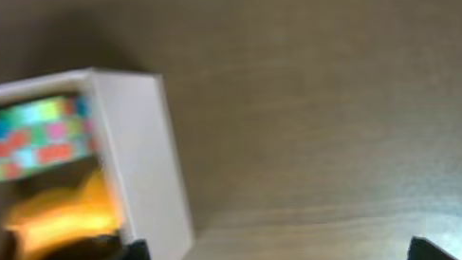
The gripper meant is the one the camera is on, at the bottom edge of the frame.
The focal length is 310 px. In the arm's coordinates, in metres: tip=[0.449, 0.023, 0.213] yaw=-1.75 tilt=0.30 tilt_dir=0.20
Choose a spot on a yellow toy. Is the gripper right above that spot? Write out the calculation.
Yellow toy: pixel (64, 216)
Where the gripper would land: (297, 145)
Gap right in the image ≈ -0.216 m
Gap up in the image ≈ -0.065 m
Image right, in the arm's axes = (cos(yaw), sin(yaw)) = (cos(-1.75), sin(-1.75)) = (-0.178, -0.984)
Image up, in the arm's axes = (-sin(yaw), cos(yaw)) = (0.984, -0.178)
Move = gap right × image right + gap up × image up = -0.216 × (-0.178, -0.984) + (-0.065) × (0.984, -0.178) = (-0.026, 0.224) m
New position = tip + move = (0.449, 0.023) + (-0.026, 0.224) = (0.423, 0.247) m
Distance to move = √((-0.026)² + 0.224²) = 0.226 m
Lined up (within 0.02 m)? 0.226 ≥ 0.02, so no
